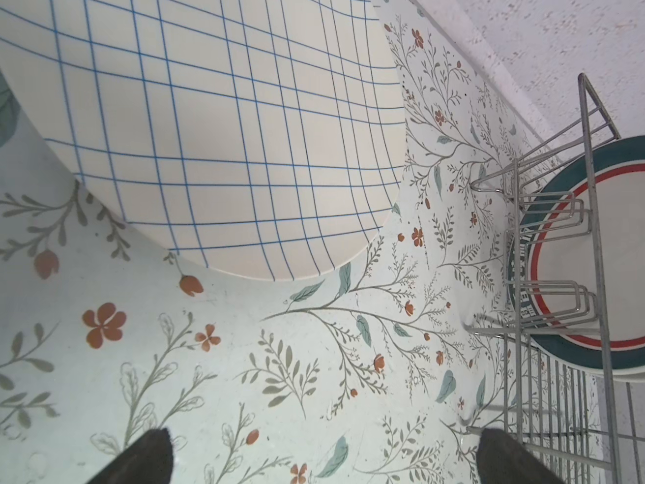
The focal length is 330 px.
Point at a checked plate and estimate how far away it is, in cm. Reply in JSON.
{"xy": [197, 119], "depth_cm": 17.1}
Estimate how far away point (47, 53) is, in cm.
13.4
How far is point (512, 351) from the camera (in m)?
0.374
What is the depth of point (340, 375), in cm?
21.4
